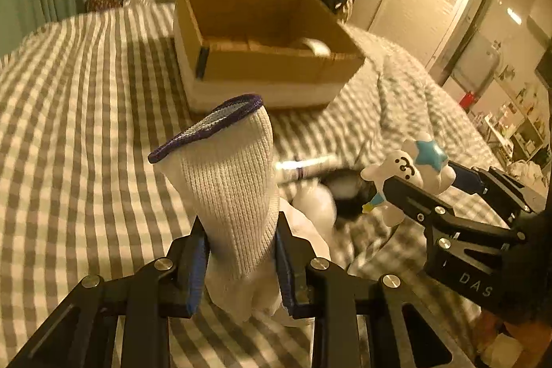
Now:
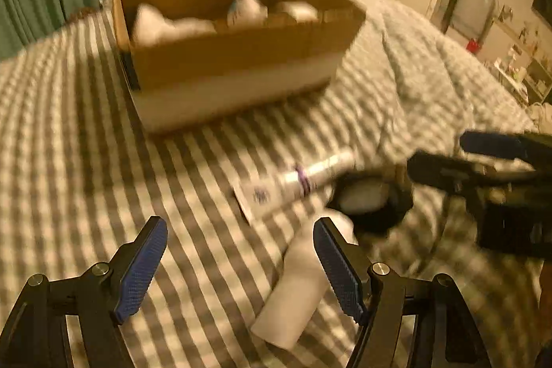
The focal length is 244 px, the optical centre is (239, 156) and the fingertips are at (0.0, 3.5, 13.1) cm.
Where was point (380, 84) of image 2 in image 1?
[367, 113]
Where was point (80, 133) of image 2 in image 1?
[132, 99]
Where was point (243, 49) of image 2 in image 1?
[277, 66]
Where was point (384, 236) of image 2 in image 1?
[354, 218]
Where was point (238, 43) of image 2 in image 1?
[276, 62]
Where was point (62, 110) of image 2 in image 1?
[116, 77]
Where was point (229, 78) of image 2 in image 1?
[262, 85]
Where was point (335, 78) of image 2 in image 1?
[332, 103]
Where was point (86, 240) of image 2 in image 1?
[132, 179]
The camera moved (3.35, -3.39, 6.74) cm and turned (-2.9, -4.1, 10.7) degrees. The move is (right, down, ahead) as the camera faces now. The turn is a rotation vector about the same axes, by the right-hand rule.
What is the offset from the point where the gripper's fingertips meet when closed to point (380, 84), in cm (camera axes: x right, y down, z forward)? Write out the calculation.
Match in image 1: (367, 113)
Lens distortion: too large to triangulate
Estimated depth ~ 25.7 cm
Right of the camera ~ 17.5 cm
Down from the camera ~ -9.0 cm
From the fingertips = (right, down, depth) - fingertips = (17.5, -9.0, 25.7) - (0.0, 3.5, 13.1) = (17.5, -12.5, 12.6) cm
Between the fingers? no
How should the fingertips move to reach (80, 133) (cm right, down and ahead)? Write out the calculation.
Match in image 1: (132, 99)
Lens distortion: too large to triangulate
Estimated depth ~ 19.2 cm
Right of the camera ~ -14.8 cm
Down from the camera ~ -2.1 cm
From the fingertips = (right, down, depth) - fingertips = (-14.8, -2.1, 19.2) - (0.0, 3.5, 13.1) = (-14.8, -5.6, 6.1) cm
Between the fingers? no
